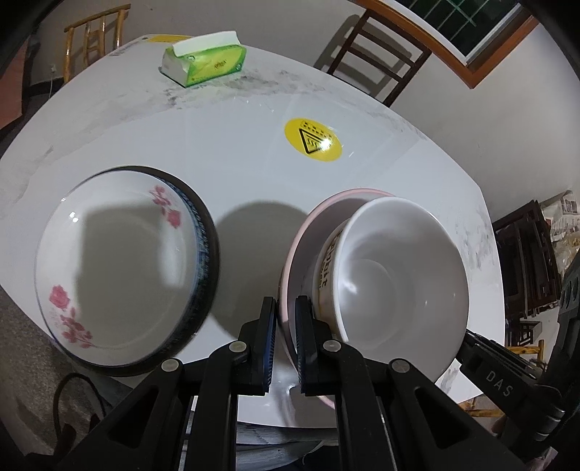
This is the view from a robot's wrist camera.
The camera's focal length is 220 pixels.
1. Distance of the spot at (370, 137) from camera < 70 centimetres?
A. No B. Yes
B.
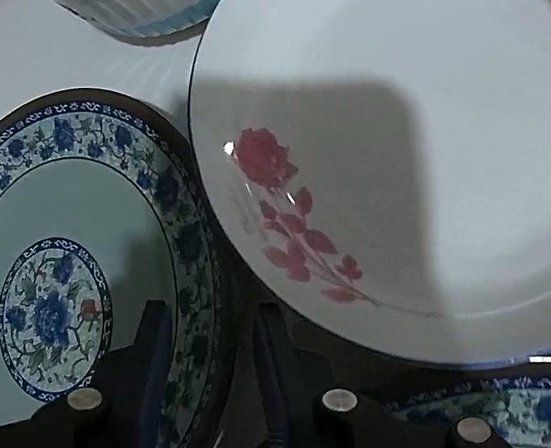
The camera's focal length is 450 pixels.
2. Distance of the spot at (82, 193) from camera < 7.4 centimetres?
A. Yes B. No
B.
